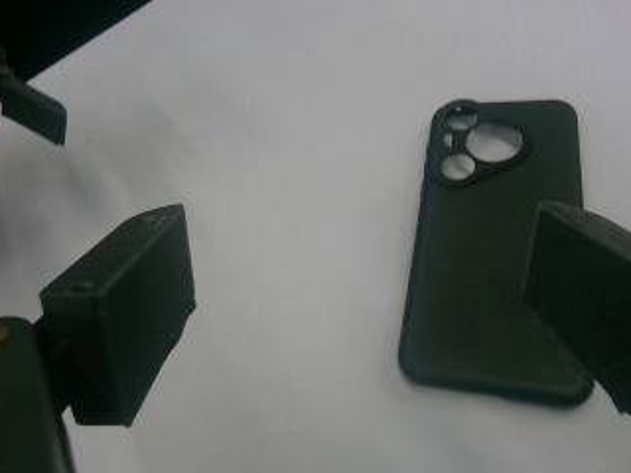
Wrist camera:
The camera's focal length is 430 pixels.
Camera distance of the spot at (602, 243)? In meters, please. 0.077
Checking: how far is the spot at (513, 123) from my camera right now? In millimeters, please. 231
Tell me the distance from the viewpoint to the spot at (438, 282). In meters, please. 0.198
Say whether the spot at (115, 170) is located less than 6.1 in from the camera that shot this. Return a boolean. False
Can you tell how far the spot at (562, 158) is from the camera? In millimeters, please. 213
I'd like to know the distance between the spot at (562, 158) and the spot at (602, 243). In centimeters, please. 15.9
